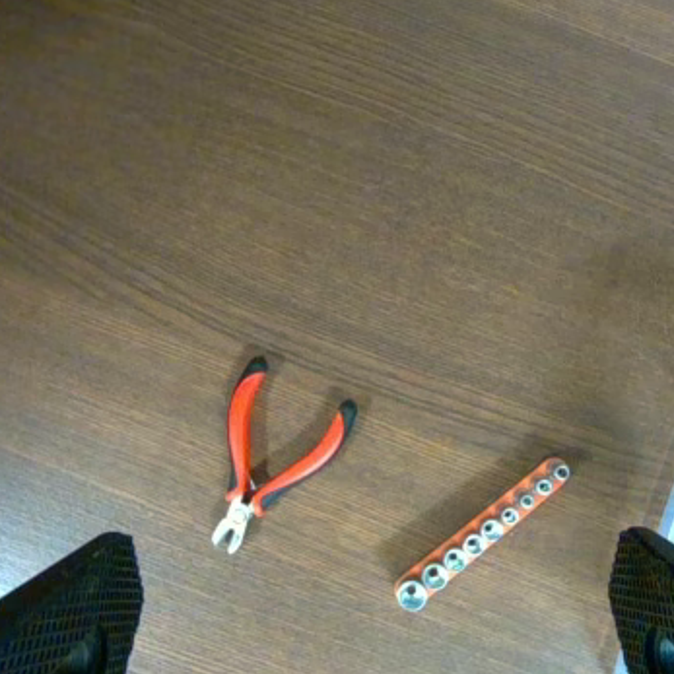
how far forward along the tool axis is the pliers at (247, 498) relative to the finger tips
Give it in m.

The axial distance from the jaws to the pliers at (247, 498) is 0.213 m.

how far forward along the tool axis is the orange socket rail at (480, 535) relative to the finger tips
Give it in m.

The axial distance from the jaws to the orange socket rail at (480, 535) is 0.205 m.

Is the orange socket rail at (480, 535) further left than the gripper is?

No.

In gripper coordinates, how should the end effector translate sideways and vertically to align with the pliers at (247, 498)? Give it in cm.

The in-plane displacement from the gripper axis to the pliers at (247, 498) amounts to 7.6 cm left and 16.6 cm down.

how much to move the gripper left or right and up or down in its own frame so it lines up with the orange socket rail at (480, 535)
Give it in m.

The in-plane displacement from the gripper axis to the orange socket rail at (480, 535) amounts to 0.057 m right and 0.186 m down.

